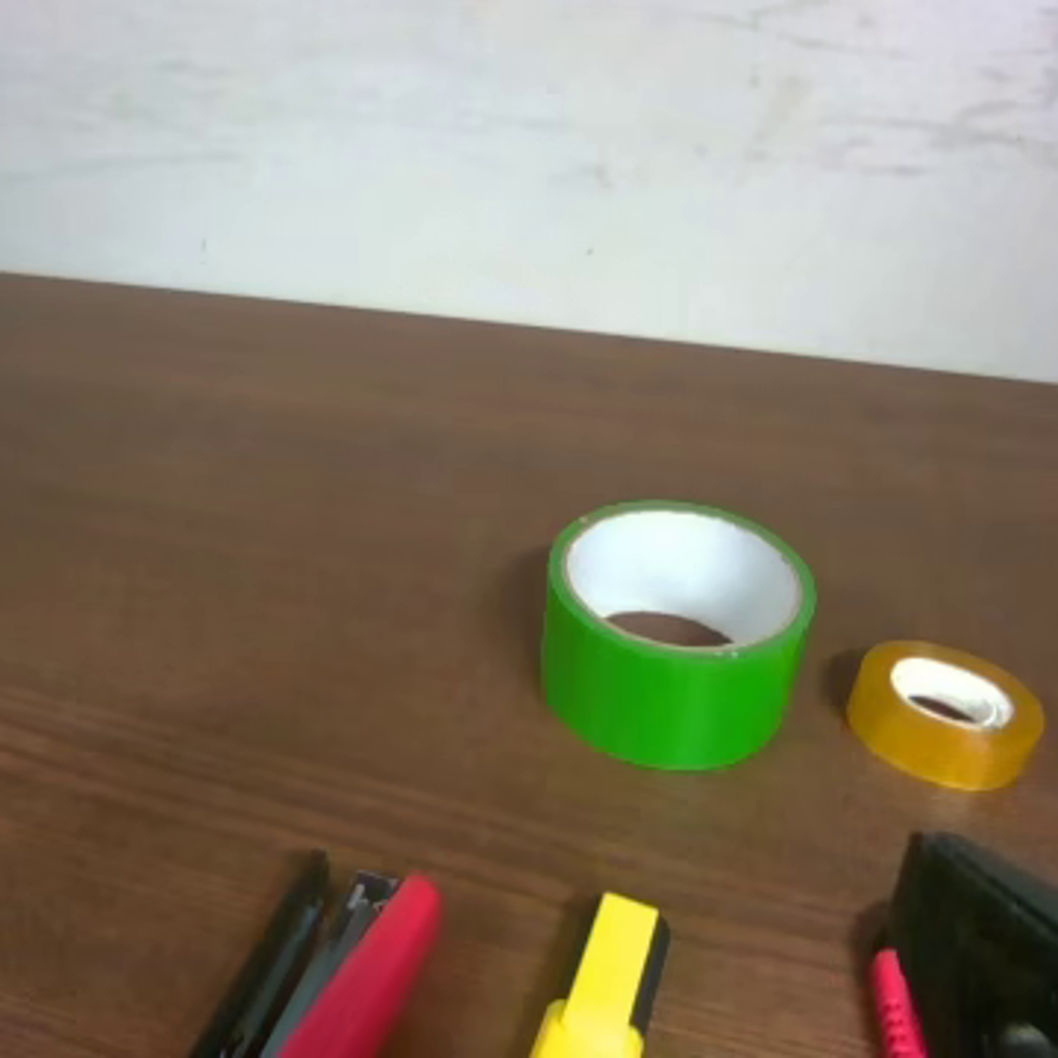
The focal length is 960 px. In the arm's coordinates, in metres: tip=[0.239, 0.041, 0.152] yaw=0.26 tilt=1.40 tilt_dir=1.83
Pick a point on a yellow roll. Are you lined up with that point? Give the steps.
Yellow roll: at (944, 715)
Where the gripper would land if it went straight down: below the picture
Offset right in the picture ≈ 0.172 m
Offset up in the picture ≈ 0.177 m
Picture right, in the arm's axes = (cos(yaw), sin(yaw)) = (cos(0.26), sin(0.26)) = (0.966, 0.257)
Picture up, in the arm's axes = (-sin(yaw), cos(yaw)) = (-0.257, 0.966)
Move = offset right × picture right + offset up × picture up = 0.172 × (0.966, 0.257) + 0.177 × (-0.257, 0.966) = (0.121, 0.215) m
Goal = tip + move = (0.239, 0.041) + (0.121, 0.215) = (0.360, 0.256) m
Length of the move = √(0.121² + 0.215²) = 0.247 m
Lined up (within 0.02 m)? 0.247 ≥ 0.02, so no
